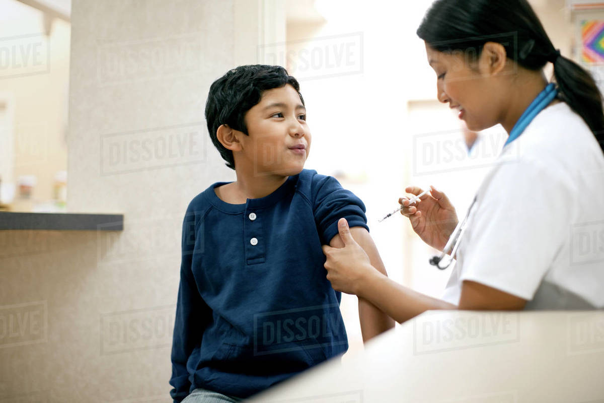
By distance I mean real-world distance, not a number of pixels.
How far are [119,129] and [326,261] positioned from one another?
1.14 m

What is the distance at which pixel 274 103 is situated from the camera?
3.96 feet

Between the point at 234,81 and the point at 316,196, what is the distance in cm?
35

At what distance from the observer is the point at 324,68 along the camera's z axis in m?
3.63

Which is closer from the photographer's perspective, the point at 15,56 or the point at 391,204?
the point at 15,56

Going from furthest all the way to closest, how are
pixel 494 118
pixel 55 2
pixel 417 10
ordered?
pixel 417 10, pixel 55 2, pixel 494 118

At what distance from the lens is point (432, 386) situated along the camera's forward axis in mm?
725

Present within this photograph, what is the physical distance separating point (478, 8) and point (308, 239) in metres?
0.59

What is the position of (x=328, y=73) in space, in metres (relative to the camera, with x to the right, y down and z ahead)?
(0.21, -1.01, 4.01)

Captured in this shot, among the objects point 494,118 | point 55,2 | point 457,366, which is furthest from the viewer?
point 55,2

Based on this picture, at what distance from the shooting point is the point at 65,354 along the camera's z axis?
1.92 metres

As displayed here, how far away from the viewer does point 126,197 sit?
187 cm

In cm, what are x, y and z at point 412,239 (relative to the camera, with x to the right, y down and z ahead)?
(94, 32, 429)

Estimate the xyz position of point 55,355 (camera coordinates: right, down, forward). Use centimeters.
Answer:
(-94, 59, 193)

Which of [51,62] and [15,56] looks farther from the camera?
[51,62]

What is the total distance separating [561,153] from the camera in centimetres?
77

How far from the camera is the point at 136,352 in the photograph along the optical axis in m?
1.84

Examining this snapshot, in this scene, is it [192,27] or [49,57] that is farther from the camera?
[49,57]

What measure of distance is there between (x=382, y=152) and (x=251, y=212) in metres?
3.17

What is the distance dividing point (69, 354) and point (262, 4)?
57.6 inches

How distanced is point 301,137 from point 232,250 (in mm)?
314

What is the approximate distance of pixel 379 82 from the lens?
426cm

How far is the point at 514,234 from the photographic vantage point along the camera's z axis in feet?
2.45
